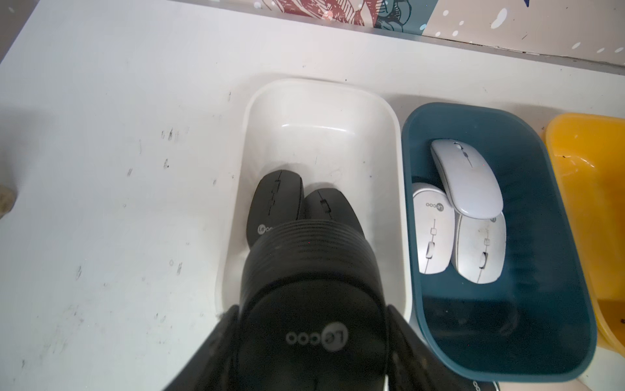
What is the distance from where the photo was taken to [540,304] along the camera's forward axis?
9.01 inches

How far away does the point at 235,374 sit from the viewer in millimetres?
78

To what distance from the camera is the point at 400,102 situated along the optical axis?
0.327 meters

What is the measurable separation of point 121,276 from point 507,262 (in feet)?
1.429

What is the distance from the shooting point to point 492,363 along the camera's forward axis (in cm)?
18.9

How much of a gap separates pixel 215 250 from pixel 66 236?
156 mm

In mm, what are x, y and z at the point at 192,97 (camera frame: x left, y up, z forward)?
(160, 118, 297)

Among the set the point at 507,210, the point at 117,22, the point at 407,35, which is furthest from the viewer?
the point at 407,35

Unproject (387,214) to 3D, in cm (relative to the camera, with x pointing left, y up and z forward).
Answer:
(-8.1, -2.3, 23.4)

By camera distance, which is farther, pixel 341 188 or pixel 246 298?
pixel 341 188

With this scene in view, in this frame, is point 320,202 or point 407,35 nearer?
point 320,202

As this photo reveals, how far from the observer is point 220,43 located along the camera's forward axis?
0.328 m

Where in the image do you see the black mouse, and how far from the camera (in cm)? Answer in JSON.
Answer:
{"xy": [311, 332], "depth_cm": 7.0}

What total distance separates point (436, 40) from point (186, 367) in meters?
0.517

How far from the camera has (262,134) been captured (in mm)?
265

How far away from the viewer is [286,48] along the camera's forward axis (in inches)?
13.25

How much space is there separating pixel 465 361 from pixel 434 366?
0.177m

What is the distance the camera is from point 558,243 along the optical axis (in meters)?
0.221
